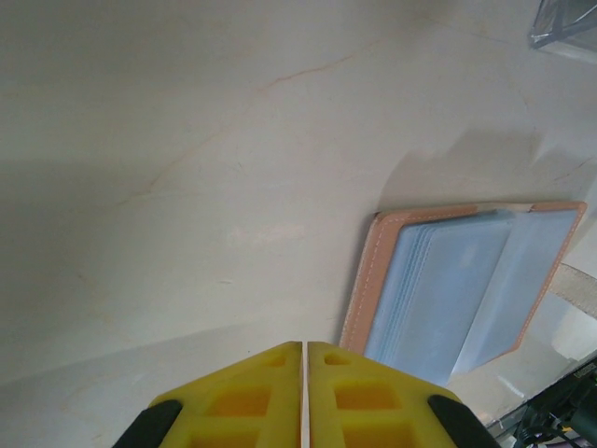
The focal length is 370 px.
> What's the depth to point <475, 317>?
18.1 cm.
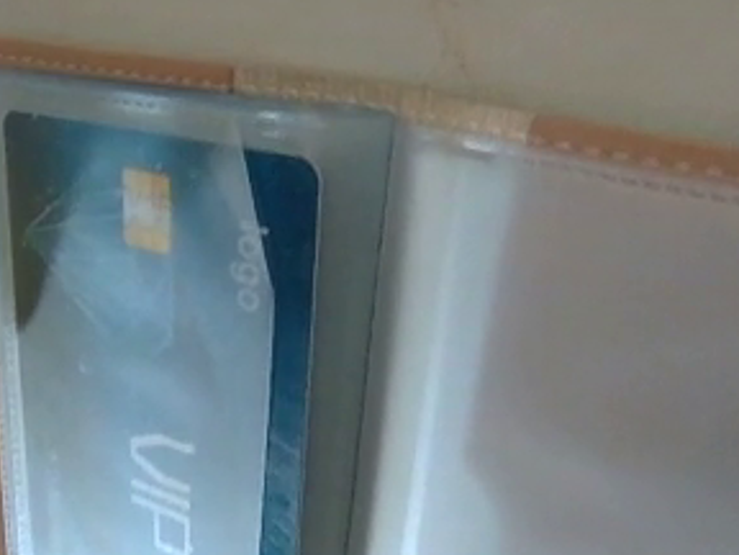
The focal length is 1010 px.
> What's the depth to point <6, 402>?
16.9 cm.
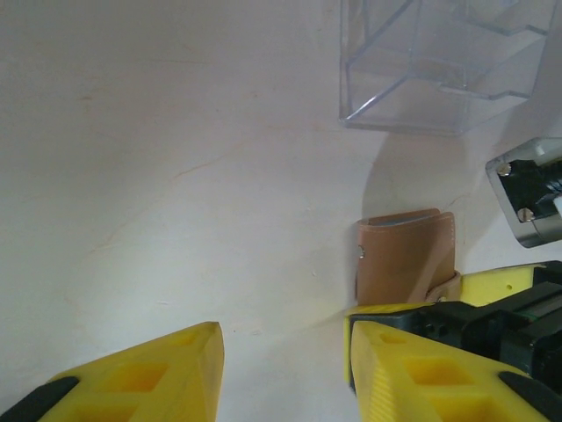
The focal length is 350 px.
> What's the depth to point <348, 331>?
18.1 cm.
